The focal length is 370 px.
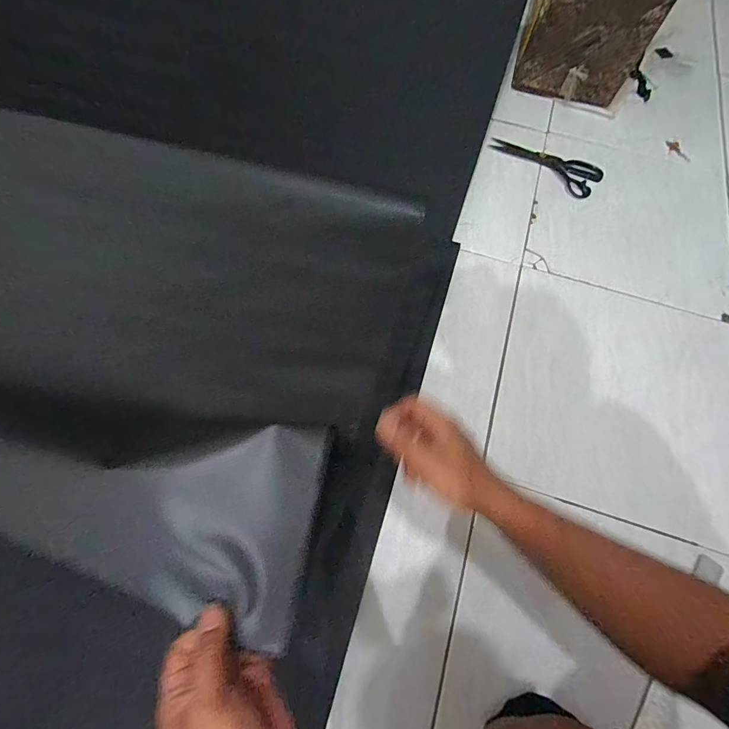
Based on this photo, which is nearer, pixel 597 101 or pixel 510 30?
pixel 510 30

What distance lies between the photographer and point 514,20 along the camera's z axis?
75.2 centimetres

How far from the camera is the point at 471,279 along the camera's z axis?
688mm

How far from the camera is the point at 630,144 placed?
0.843 m

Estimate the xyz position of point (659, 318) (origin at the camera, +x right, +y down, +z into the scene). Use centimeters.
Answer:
(51.8, -8.0, 65.9)

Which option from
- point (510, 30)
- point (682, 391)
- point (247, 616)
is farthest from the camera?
point (510, 30)

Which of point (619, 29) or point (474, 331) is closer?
point (474, 331)

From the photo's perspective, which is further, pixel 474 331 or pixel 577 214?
pixel 577 214

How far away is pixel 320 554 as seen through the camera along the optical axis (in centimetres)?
47.3

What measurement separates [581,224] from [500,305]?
0.263 m

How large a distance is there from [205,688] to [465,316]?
23.04 inches

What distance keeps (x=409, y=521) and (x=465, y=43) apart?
87.9 centimetres

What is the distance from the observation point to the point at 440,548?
51.5 centimetres

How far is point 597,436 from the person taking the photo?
1.918 ft

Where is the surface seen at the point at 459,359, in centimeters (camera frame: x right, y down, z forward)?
(15.9, -0.8, 62.7)

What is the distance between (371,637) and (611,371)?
1.781 ft

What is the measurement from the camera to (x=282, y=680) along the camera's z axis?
0.394 m

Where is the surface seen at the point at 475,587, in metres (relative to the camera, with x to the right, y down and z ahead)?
(0.149, 0.299, 0.500)

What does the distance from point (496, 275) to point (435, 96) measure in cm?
40.8

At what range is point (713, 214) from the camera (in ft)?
2.519

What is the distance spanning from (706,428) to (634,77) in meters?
0.809

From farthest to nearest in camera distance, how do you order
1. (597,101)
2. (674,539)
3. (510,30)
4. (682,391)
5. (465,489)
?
(597,101), (510,30), (682,391), (674,539), (465,489)

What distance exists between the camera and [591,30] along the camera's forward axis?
0.762 metres
